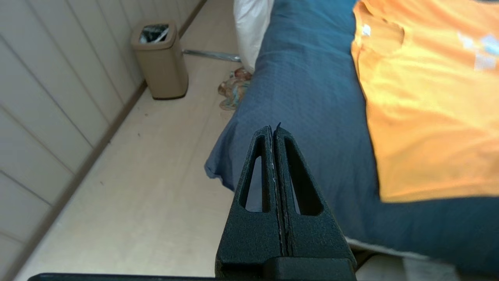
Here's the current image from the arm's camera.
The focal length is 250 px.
- the yellow garment distance from viewpoint (cm): 41.8
- the waste bin breadth (cm): 17.6
- closer: the waste bin or the small white label at (366, 28): small white label
